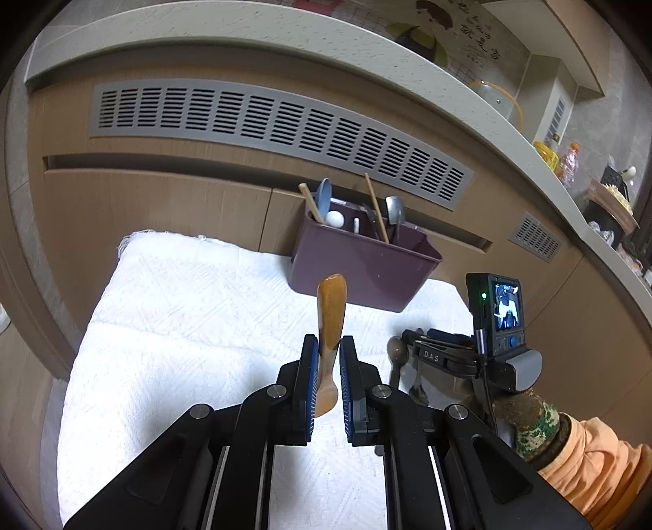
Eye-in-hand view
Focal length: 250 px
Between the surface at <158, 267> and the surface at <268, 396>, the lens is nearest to the surface at <268, 396>.
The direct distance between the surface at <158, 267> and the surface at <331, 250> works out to 0.216 m.
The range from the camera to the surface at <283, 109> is 0.244 m.
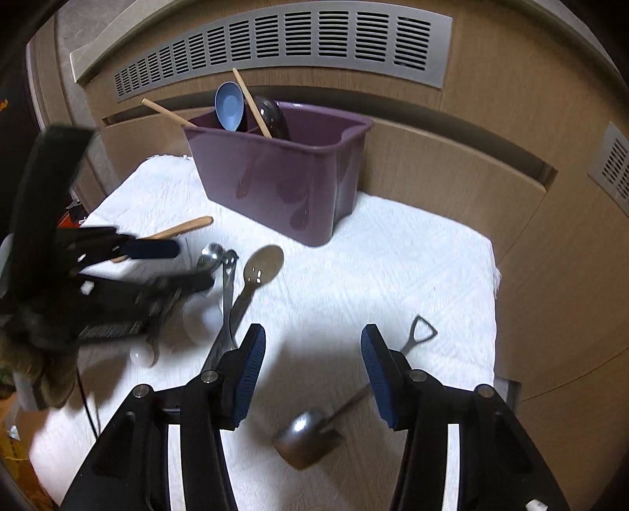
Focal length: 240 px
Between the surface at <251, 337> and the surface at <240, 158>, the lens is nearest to the surface at <251, 337>.
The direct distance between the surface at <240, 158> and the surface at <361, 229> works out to 0.136 m.
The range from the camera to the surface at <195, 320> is 0.178 m.
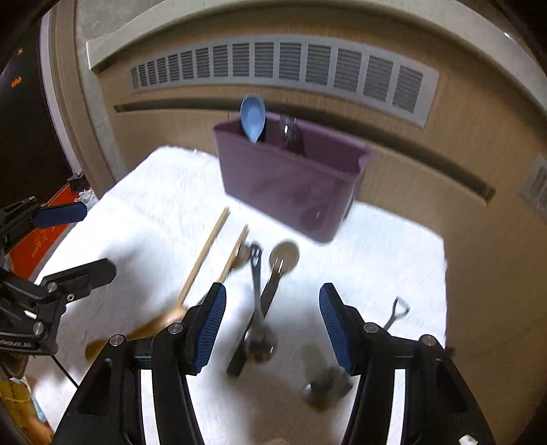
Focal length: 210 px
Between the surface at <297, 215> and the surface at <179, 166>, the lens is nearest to the surface at <297, 215>.
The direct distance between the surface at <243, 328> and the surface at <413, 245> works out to 0.247 m.
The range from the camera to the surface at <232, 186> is 0.281 m.
